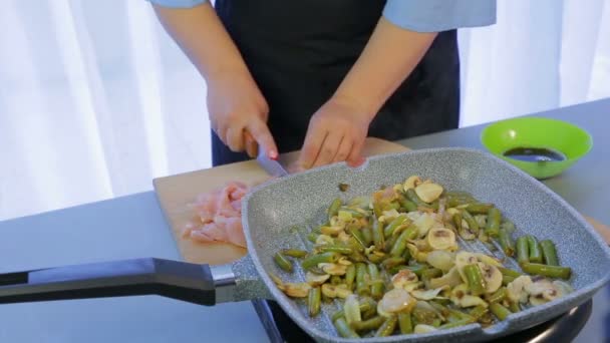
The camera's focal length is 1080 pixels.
Judging by the image, how wide do you think the green bean seen at (x=547, y=270) is? Reply in plain English.
Answer:
The estimated width of the green bean seen at (x=547, y=270) is 0.9 cm.
From the image, estimate how long the green bean seen at (x=547, y=270) really is. Reply in plain English.
Answer:
From one end to the other, the green bean seen at (x=547, y=270) is roughly 4.5 cm.
Guess the length of the green plastic bowl. Reply in plain English.
Answer:
Lengthwise, the green plastic bowl comes in at around 12.4 cm.
Where along the depth axis is the green bean seen at (x=547, y=270), counting from the camera? Reply in plain English.
Answer:
The estimated depth of the green bean seen at (x=547, y=270) from the camera is 96.2 cm.
Estimate how far the sliced mushroom seen at (x=395, y=302) lies from the wooden cutting board seen at (x=215, y=180) in the physical scene. Reply in plain English.
Answer:
Taking depth into account, the wooden cutting board seen at (x=215, y=180) and the sliced mushroom seen at (x=395, y=302) are 34.7 cm apart.
